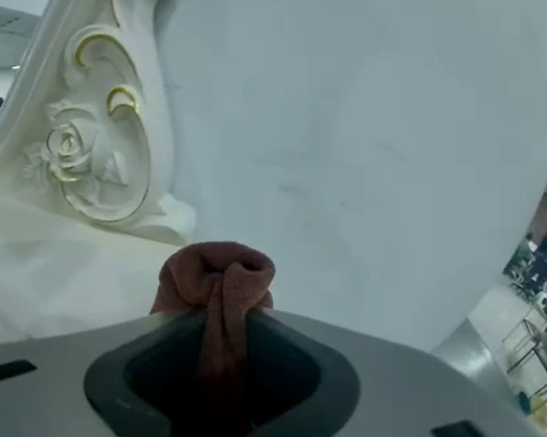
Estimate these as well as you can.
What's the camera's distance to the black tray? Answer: not found
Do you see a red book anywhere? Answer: no
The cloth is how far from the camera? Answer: approx. 10.1 cm
